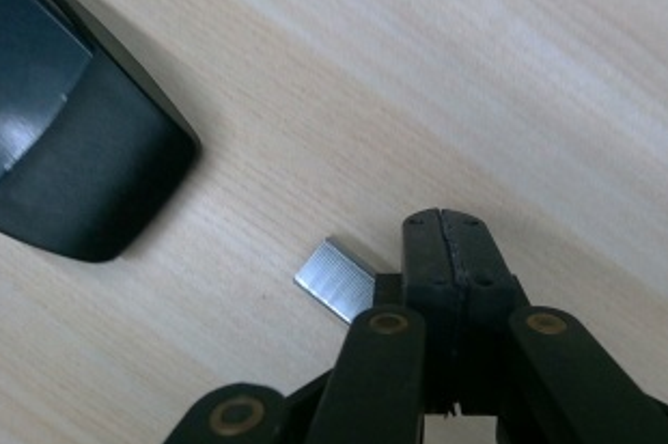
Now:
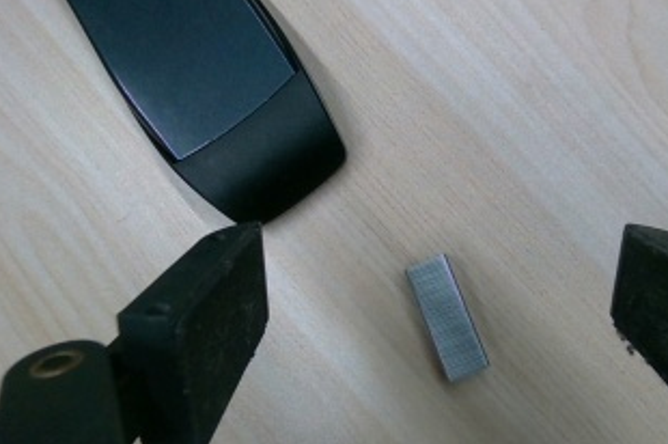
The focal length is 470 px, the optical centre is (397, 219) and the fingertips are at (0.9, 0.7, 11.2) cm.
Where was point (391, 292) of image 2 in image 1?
[294, 295]
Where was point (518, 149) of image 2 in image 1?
[410, 87]
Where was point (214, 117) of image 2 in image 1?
[5, 134]
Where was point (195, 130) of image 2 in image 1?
out of view
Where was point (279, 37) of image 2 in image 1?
[64, 15]
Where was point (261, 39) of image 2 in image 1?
[40, 20]
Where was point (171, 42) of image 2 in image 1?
out of view
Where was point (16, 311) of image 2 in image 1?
out of view
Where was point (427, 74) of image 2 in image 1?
[281, 19]
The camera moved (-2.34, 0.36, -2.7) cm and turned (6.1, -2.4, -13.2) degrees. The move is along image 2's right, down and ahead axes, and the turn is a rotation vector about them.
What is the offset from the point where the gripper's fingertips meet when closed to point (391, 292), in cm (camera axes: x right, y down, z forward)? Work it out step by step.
Same point in image 1: (294, 295)
Lens distortion: small
Without the rotation = (294, 295) rotated by (-6.1, 2.4, 13.2) degrees = (292, 322)
Parallax in x = 292 − 391 = -99 px
Pixels from centre = 292 − 397 = -105 px
Depth = (focal length × move right − pixels from centre × move ahead) / parallax = (470 × (-2.34) − (-105) × (-2.7)) / (-99) = (-1099.8 − 283.5) / (-99) = -1383.3 / (-99) = 14.0 cm
Right of the camera = (x − centre x) × depth / focal length = (391 − 397) × 14.0 / 470 = -0.2 cm
Down from the camera = (y − centre y) × depth / focal length = (292 − 219) × 14.0 / 470 = 2.2 cm
From the fingertips = (right, down, depth) − fingertips = (-0.2, 2.2, 14.0) − (0.9, 0.7, 11.2) = (-1.1, 1.5, 2.8) cm
If I closed now, would that point be between the fingertips? no
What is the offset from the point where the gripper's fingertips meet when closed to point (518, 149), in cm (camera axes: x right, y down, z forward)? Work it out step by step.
Same point in image 1: (410, 87)
Lens distortion: small
Without the rotation = (410, 87) rotated by (-6.1, 2.4, 13.2) degrees = (453, 147)
Parallax in x = 453 − 518 = -65 px
Pixels from centre = 453 − 397 = 56 px
Depth = (focal length × move right − pixels from centre × move ahead) / parallax = (470 × (-2.34) − 56 × (-2.7)) / (-65) = (-1099.8 − (-151.2)) / (-65) = -948.6 / (-65) = 14.6 cm
Right of the camera = (x − centre x) × depth / focal length = (518 − 397) × 14.6 / 470 = 3.8 cm
Down from the camera = (y − centre y) × depth / focal length = (149 − 219) × 14.6 / 470 = -2.2 cm
From the fingertips = (right, down, depth) − fingertips = (3.8, -2.2, 14.6) − (0.9, 0.7, 11.2) = (2.9, -2.9, 3.4) cm
If I closed now, would that point be between the fingertips? no
